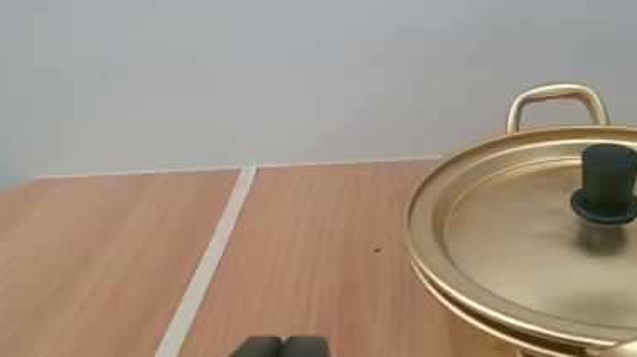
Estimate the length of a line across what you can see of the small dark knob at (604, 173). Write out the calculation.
Real span ≈ 3.3 cm
Edge pixels: (604, 143), (604, 223)
Apparent span = 223 - 143 = 80 px
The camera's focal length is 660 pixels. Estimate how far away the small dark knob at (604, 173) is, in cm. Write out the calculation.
Depth = focal length × real span / apparent span = 660 × 3.3 / 80 = 27.2 cm
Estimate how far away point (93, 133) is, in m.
0.508
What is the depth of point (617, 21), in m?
0.430
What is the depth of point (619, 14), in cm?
42.7
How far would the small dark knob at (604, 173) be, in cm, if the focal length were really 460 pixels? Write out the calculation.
Depth = focal length × real span / apparent span = 460 × 3.3 / 80 = 19.0 cm
